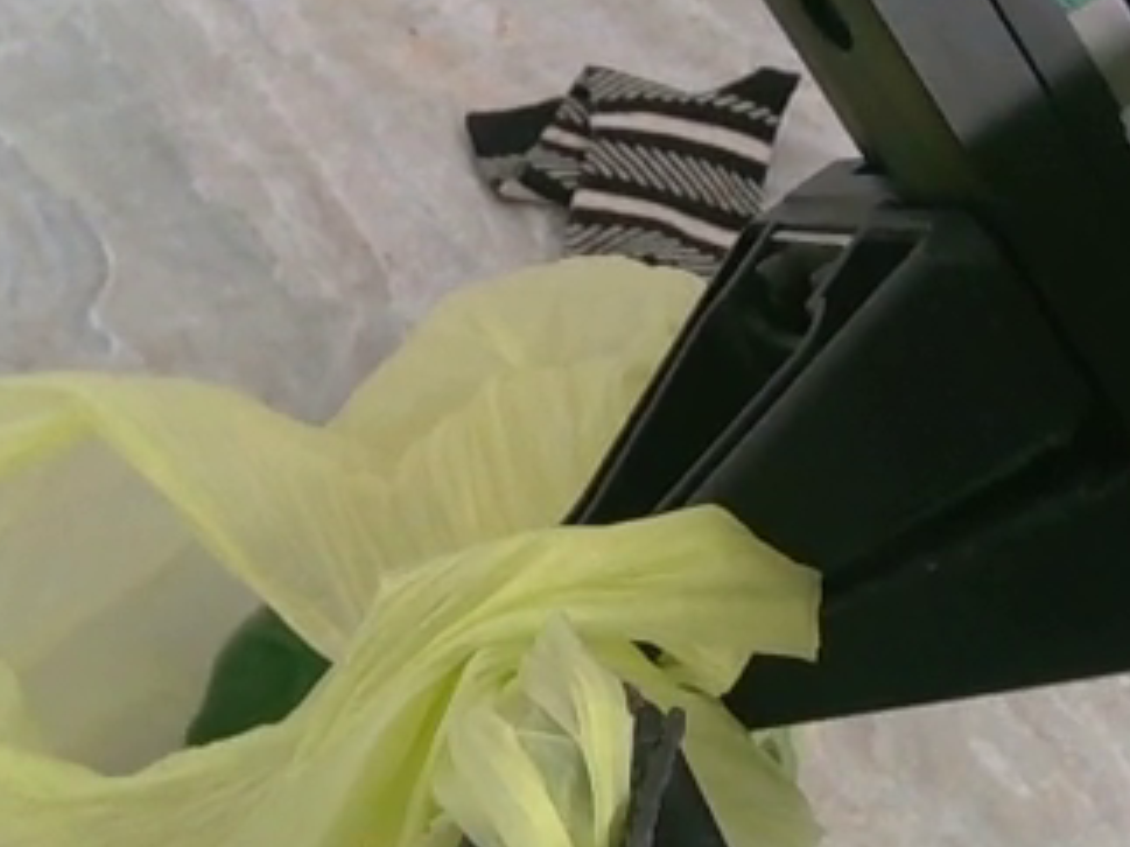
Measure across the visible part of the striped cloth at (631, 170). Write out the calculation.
Real size ≈ 11.8 cm
Opposite edges: (480, 168), (763, 173)
Size in the image = √((763 - 480)² + (173 - 168)²) = 283 px
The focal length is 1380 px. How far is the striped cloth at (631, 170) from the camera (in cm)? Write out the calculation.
Depth = focal length × real size / size in the image = 1380 × 11.8 / 283 = 57.5 cm
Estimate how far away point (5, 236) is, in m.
0.527
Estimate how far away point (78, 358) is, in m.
0.485
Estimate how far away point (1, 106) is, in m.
0.585
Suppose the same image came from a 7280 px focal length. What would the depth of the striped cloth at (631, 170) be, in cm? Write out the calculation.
Depth = focal length × real size / size in the image = 7280 × 11.8 / 283 = 303.5 cm
